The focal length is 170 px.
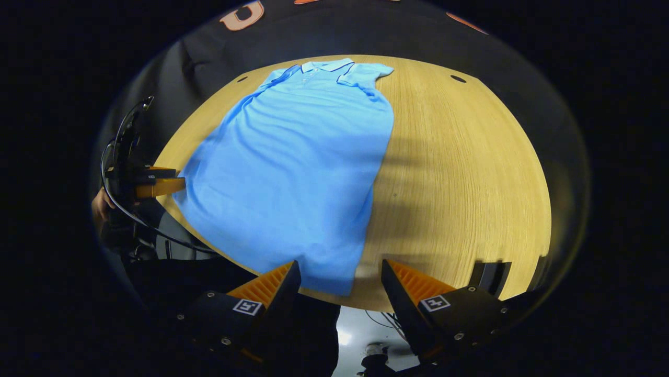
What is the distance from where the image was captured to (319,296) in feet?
0.416

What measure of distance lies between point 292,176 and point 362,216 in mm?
89

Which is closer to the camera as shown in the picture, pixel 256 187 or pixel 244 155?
pixel 256 187

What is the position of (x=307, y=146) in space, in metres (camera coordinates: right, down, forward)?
(-0.035, -0.064, 0.196)

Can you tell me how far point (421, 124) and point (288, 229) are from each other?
22.4 centimetres

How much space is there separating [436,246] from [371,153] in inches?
5.10

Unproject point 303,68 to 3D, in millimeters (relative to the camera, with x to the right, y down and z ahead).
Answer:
(-97, -427, 368)

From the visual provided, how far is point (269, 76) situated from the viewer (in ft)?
1.254

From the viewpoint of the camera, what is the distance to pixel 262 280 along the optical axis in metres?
0.100

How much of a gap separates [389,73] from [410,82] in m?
0.074

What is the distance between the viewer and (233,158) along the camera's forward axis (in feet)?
0.679

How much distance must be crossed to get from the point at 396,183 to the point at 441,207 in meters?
0.055

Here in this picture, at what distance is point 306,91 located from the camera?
10.45 inches

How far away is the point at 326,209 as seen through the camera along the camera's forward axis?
158mm

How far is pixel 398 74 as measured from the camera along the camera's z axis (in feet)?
0.963

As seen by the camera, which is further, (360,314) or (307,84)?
(360,314)

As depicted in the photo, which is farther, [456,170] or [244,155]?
[244,155]

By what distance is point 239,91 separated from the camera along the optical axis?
0.384m

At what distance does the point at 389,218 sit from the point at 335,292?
0.092m

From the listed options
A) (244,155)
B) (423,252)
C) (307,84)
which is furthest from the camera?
(307,84)

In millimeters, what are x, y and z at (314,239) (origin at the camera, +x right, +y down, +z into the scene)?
(-19, 47, 147)

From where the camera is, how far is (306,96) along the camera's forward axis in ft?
0.841

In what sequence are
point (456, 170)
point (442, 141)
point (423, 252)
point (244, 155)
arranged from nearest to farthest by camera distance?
point (423, 252) < point (456, 170) < point (442, 141) < point (244, 155)
